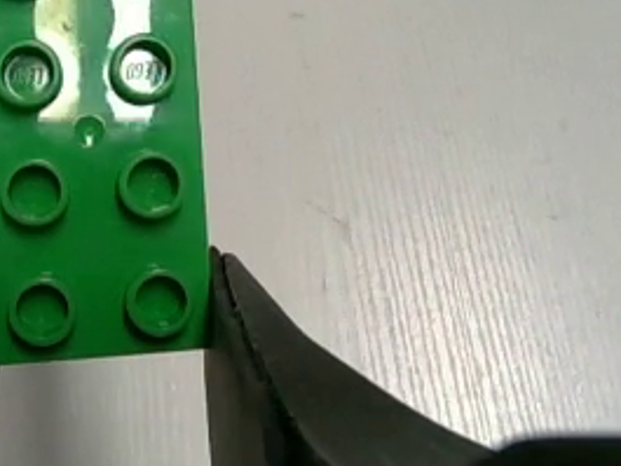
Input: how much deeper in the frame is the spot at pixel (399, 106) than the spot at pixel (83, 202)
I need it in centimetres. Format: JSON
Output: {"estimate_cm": 28.0}
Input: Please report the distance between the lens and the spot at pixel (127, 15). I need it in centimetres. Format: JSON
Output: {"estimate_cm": 12.7}
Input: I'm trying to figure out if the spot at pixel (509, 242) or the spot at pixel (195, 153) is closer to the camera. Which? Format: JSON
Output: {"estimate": "spot at pixel (195, 153)"}
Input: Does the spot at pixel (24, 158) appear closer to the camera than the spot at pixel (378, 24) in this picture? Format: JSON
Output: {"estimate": true}
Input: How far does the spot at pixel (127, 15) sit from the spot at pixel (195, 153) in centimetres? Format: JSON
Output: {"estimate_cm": 2.2}
